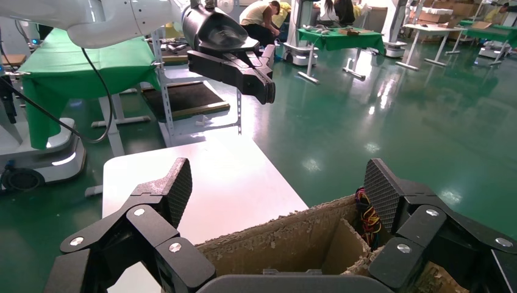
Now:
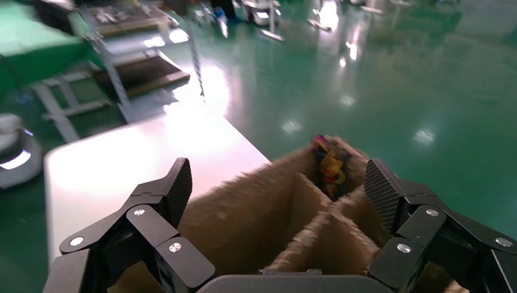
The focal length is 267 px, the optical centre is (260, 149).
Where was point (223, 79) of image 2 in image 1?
[254, 111]
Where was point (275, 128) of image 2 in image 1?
[299, 164]
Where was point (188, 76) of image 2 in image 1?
[228, 106]
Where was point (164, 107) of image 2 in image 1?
[204, 132]
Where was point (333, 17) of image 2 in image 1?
[368, 67]
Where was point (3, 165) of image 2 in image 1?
[53, 161]
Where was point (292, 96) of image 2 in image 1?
[320, 137]
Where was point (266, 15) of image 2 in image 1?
[303, 56]
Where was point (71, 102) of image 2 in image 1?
[117, 112]
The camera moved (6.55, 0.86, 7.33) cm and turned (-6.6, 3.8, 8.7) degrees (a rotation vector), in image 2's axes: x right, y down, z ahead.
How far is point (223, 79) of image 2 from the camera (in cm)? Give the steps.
Same point in image 1: (254, 111)
Lens distortion: small
With the camera's turn undone = (254, 111) rotated by (6.6, -3.8, -8.7) degrees = (228, 82)
Shift in x = 228 - 223 = 5 px, too small to triangulate
Depth: about 300.4 cm
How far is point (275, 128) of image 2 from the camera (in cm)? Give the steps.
Same point in image 1: (299, 164)
Lens distortion: small
With the camera's turn undone = (299, 164) rotated by (6.6, -3.8, -8.7) degrees = (281, 129)
Shift in x = 281 - 275 = 6 px, too small to triangulate
Depth: about 222.1 cm
